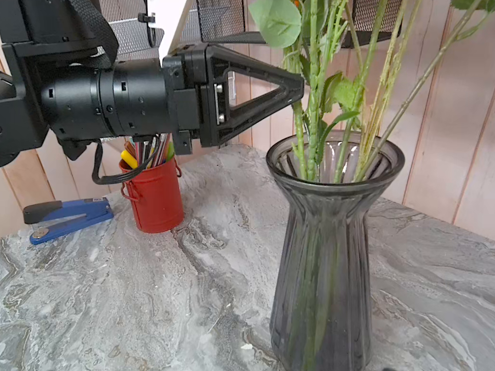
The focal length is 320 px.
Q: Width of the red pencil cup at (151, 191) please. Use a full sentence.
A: The red pencil cup at (151, 191) is roughly 8.8 centimetres across.
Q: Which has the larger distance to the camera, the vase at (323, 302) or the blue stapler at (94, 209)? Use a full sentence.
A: Of the vase at (323, 302) and the blue stapler at (94, 209), the camera is farther from the blue stapler.
